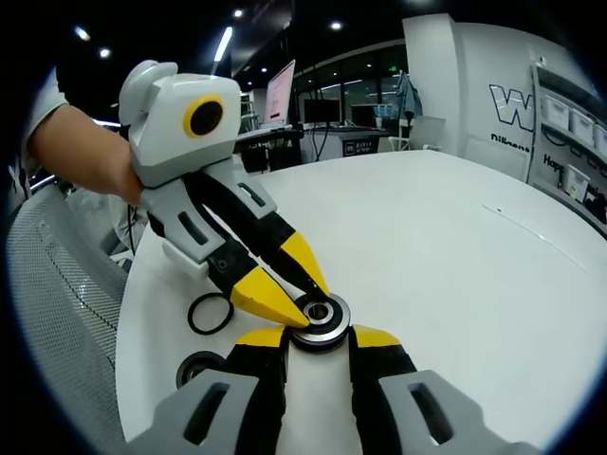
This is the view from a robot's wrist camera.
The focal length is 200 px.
Which has the larger depth value, the spot at pixel x=360, y=88 or the spot at pixel x=386, y=163? Answer: the spot at pixel x=360, y=88
Which has the larger depth value, the spot at pixel x=317, y=78 or the spot at pixel x=382, y=207? Answer: the spot at pixel x=317, y=78
Which has the larger depth value, the spot at pixel x=342, y=82 or the spot at pixel x=467, y=314? Answer: the spot at pixel x=342, y=82
Distance, the spot at pixel x=382, y=207 to the spot at pixel x=345, y=188 (cm)? Round it. Answer: about 10 cm
How much distance separates the camera from the spot at pixel x=345, y=188 (cm)? Round it. Answer: about 37 cm
How far apart are the spot at pixel x=386, y=163 and the spot at pixel x=467, y=314 in real space, point to point (cm)? Round it. Answer: about 51 cm
Can you measure the spot at pixel x=360, y=88 to the spot at pixel x=317, y=78 (cm)? Round it. Answer: about 108 cm
